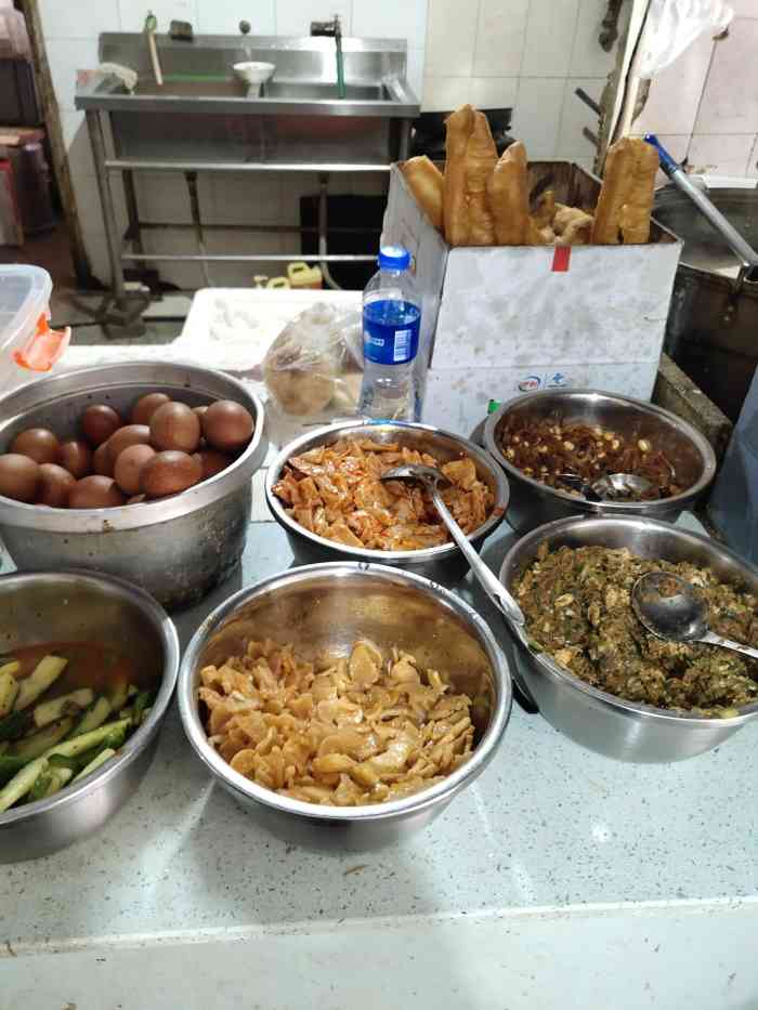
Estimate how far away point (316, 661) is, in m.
0.58
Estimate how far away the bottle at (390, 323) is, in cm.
97.8
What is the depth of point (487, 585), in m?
0.71
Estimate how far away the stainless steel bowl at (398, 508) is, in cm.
82.1
